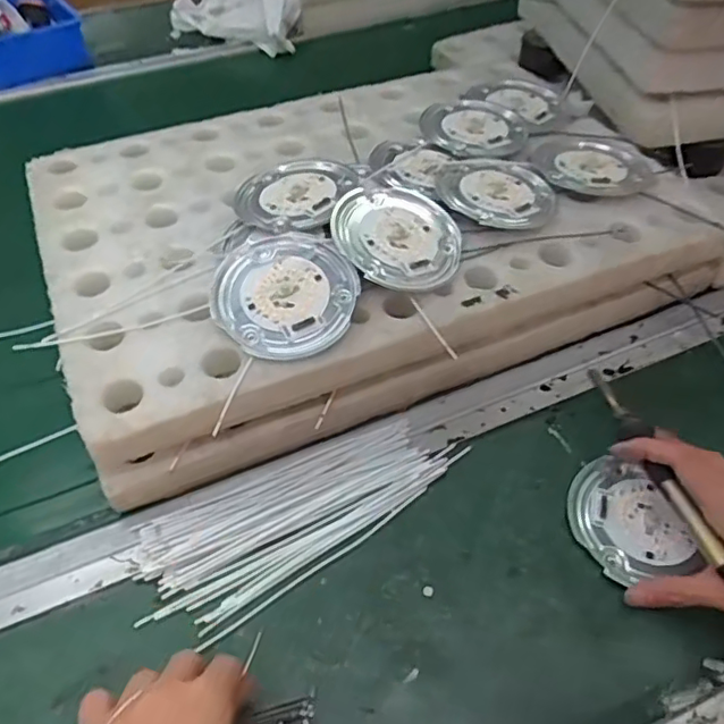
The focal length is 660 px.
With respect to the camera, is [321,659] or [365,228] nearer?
[321,659]

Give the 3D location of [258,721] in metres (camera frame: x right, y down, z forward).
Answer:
(-0.058, 0.201, 0.368)

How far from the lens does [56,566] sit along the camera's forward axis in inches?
17.21

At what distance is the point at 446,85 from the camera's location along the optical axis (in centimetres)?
72.2

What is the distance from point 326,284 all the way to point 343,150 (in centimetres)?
22.6

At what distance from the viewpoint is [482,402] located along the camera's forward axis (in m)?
0.530

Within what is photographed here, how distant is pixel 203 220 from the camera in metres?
0.574

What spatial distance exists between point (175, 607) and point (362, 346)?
0.696 ft

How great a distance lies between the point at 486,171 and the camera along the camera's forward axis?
590mm

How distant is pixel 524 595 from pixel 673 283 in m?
0.318

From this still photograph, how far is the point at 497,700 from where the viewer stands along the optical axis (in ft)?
1.261

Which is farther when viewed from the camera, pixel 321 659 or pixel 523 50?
pixel 523 50

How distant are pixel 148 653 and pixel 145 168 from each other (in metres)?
0.440

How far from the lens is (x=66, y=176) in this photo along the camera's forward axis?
62.3 centimetres

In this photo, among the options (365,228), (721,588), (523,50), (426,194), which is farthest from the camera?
(523,50)

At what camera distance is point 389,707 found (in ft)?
1.251

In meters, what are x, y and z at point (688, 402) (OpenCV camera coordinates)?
(0.262, 0.032, 0.528)

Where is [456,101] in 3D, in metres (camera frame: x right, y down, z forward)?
(0.100, -0.274, 0.693)

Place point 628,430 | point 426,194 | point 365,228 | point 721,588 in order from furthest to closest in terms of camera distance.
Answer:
point 426,194
point 365,228
point 628,430
point 721,588

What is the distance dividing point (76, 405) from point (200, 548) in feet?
0.417

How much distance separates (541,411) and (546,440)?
26 millimetres

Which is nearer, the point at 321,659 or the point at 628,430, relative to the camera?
the point at 321,659

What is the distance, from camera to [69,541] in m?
0.448
